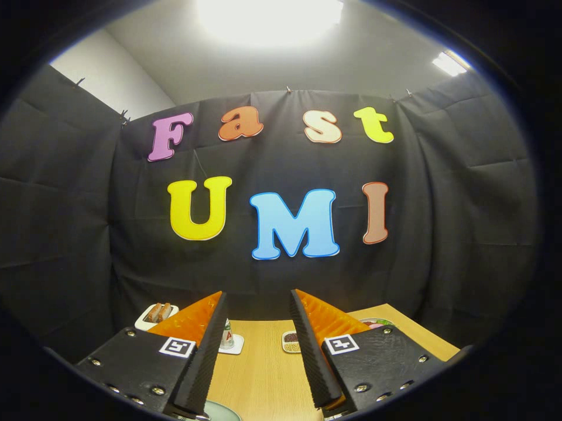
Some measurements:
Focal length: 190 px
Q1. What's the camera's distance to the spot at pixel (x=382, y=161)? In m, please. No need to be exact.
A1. 0.88

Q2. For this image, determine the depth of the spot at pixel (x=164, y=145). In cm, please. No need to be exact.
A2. 89

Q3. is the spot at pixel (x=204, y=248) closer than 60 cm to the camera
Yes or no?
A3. No.

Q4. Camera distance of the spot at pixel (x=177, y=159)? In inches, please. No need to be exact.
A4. 34

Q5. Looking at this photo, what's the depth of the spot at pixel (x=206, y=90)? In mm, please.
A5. 2147

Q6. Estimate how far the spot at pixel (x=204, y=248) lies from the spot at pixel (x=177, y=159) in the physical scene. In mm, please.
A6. 554

